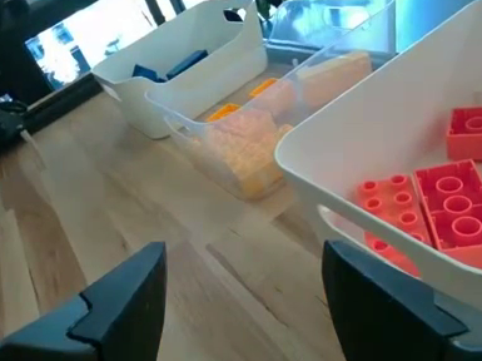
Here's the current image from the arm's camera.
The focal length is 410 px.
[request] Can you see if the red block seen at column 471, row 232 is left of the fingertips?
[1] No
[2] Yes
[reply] [1] No
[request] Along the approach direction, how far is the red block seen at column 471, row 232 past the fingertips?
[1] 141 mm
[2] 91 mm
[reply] [2] 91 mm
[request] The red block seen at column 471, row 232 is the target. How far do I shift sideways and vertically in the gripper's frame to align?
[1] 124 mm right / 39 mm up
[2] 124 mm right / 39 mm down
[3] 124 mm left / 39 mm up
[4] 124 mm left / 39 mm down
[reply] [2] 124 mm right / 39 mm down
